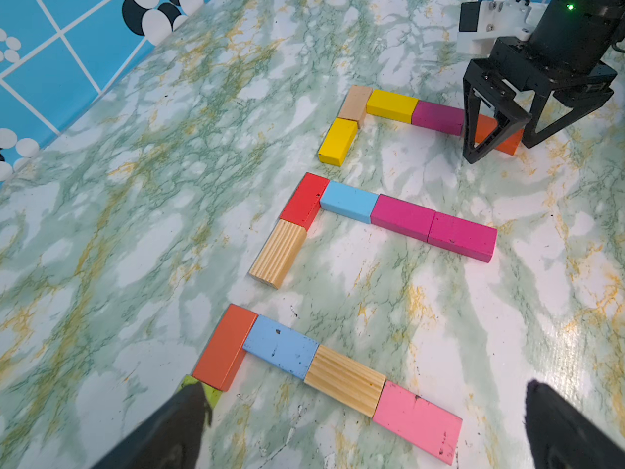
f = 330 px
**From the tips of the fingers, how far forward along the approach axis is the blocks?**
The blocks is 3.6 inches ahead.

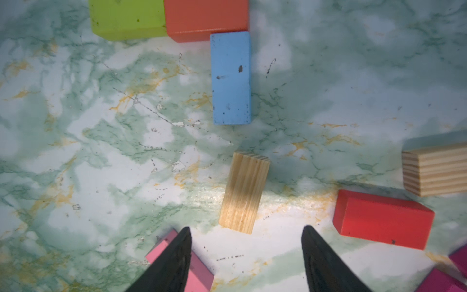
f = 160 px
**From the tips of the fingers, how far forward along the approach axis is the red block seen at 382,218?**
The red block seen at 382,218 is 0.9 inches ahead.

